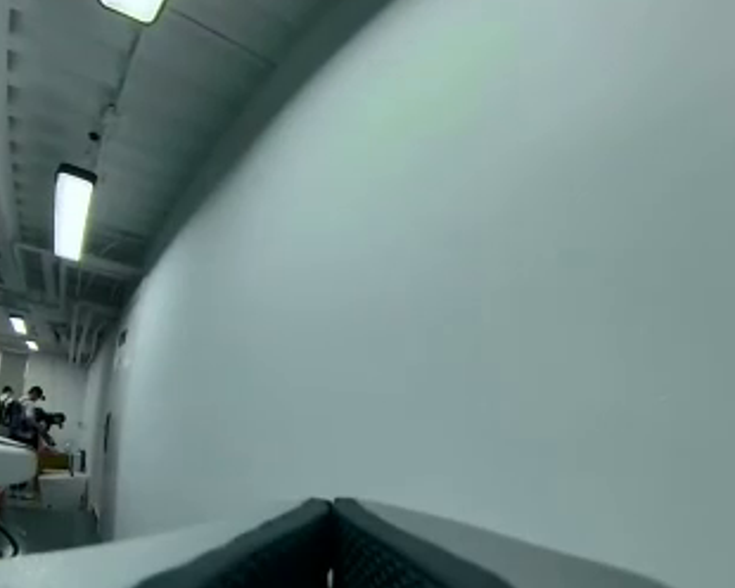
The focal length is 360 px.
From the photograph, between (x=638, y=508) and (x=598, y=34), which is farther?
(x=598, y=34)

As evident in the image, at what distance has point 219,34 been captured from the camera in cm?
121.4

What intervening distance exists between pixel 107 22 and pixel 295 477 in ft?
5.86

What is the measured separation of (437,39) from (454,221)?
43.0cm

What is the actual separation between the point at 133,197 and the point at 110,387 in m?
1.86

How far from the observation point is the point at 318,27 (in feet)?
3.79

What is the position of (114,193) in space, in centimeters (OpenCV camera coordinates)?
(-170.1, -72.1, 207.6)

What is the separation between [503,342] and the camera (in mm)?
415

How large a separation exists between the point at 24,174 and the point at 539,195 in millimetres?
2931

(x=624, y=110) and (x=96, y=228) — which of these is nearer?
(x=624, y=110)

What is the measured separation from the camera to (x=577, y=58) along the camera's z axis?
16.59 inches

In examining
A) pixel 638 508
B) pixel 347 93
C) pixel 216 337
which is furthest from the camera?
pixel 216 337

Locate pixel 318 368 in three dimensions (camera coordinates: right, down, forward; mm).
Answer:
(-90, 139, 652)

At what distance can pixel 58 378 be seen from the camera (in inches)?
194.19

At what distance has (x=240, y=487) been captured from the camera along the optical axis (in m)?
0.74

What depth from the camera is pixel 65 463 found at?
13.717 ft

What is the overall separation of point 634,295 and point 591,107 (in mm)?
245

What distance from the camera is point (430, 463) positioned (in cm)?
43.4

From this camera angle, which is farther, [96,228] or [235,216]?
[96,228]

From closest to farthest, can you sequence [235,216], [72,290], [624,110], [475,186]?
[624,110] < [475,186] < [235,216] < [72,290]

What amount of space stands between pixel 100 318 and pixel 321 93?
4365mm

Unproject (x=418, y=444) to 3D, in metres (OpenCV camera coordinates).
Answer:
(0.071, 0.200, 0.455)

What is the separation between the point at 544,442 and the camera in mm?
347
